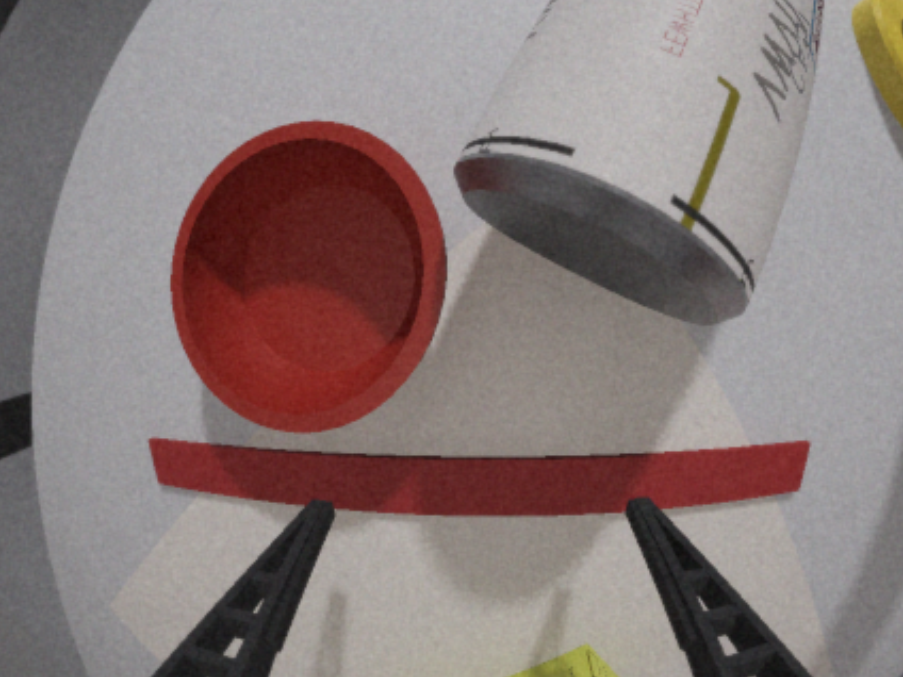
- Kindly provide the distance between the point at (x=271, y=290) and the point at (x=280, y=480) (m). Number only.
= 0.064
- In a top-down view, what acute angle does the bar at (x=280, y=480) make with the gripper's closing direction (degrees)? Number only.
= 0
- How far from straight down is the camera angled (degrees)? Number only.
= 9
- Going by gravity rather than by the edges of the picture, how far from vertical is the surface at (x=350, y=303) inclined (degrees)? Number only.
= 90
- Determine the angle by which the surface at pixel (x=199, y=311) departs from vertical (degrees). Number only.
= 8
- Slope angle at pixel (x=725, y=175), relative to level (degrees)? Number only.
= 14
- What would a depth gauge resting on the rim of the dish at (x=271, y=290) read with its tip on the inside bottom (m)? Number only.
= 0.023
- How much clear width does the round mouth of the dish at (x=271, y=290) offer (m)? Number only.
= 0.069
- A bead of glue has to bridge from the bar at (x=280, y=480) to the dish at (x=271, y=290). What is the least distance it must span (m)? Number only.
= 0.022
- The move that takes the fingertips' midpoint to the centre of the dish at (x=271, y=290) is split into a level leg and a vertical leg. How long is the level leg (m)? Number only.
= 0.074
